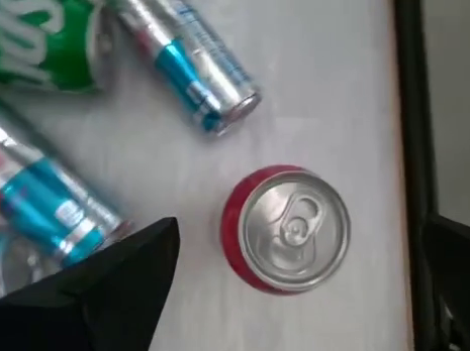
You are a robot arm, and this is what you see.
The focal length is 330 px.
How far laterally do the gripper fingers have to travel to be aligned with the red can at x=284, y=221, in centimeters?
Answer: left 0.1 centimeters
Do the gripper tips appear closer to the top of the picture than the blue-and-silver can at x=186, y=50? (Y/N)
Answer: N
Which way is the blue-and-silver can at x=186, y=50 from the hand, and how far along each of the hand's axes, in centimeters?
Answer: left 6.4 centimeters, then up 6.1 centimeters, then forward 14.8 centimeters
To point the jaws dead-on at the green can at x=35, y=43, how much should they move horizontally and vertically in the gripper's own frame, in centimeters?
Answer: left 14.5 centimeters, then up 6.4 centimeters
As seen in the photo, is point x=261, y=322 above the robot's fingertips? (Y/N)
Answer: N
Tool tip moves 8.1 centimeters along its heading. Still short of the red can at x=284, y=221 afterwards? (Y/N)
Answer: N
